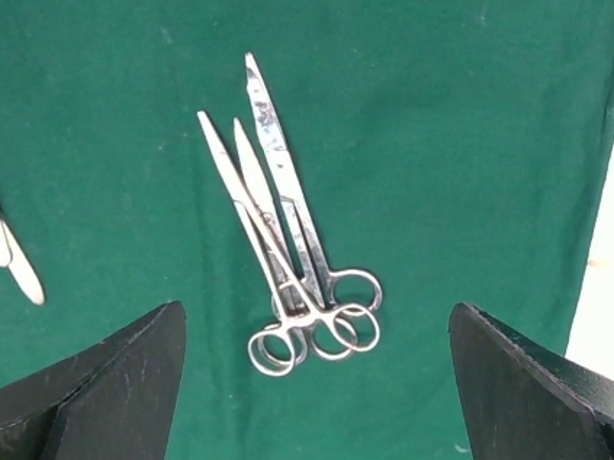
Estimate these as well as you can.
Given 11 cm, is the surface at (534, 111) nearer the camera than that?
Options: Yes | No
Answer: No
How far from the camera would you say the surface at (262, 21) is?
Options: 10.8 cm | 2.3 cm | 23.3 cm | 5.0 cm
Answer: 23.3 cm
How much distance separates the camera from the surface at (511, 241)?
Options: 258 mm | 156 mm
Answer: 258 mm
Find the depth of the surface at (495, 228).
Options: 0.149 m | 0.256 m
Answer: 0.256 m
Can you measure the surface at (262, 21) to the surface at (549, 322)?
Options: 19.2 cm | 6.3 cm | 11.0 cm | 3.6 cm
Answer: 19.2 cm
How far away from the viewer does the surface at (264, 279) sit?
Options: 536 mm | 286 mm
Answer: 286 mm
